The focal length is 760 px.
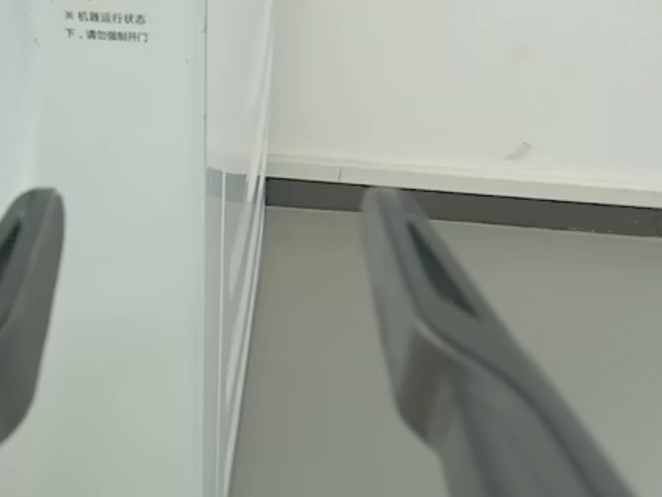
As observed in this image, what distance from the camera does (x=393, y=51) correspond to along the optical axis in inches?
35.27

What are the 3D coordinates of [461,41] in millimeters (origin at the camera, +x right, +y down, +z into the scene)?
(147, -238, 888)

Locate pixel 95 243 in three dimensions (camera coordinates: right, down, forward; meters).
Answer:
(-0.097, -0.002, 0.306)

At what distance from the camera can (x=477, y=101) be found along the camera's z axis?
93.0cm

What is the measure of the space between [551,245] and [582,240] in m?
0.045

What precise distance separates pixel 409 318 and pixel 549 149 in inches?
36.03

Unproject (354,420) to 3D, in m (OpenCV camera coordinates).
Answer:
(0.020, 0.160, 0.757)

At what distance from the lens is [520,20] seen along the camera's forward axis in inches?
34.34

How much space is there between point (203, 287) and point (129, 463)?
0.424 feet

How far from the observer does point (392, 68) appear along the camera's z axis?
908 millimetres

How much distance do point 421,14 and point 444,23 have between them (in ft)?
0.093

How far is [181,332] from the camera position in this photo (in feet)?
1.103

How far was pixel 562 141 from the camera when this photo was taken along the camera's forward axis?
96.0 centimetres

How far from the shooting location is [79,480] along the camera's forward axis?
0.405 metres

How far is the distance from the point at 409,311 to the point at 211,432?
34.2cm

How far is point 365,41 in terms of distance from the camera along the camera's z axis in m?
0.889

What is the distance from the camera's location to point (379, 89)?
923 mm

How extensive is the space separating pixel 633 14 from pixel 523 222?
0.922ft
